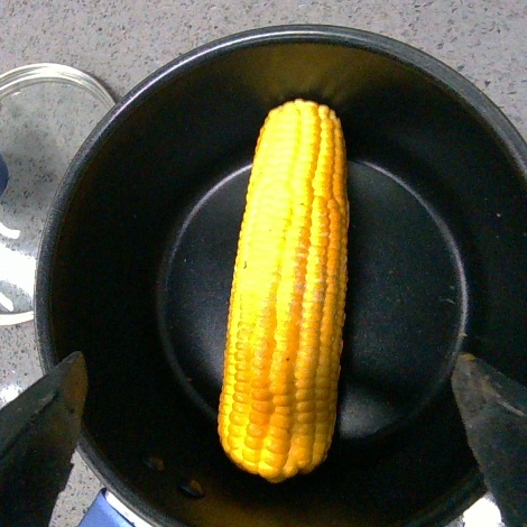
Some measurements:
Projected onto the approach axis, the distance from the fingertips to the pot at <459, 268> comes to 93 mm.
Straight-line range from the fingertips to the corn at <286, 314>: 77 mm.
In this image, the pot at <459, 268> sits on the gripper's right.
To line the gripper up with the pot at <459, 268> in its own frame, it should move 96 mm right and 31 mm down.
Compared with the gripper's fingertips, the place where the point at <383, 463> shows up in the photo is lower.
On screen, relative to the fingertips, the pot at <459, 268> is higher.
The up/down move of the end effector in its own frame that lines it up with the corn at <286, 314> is 36 mm down.
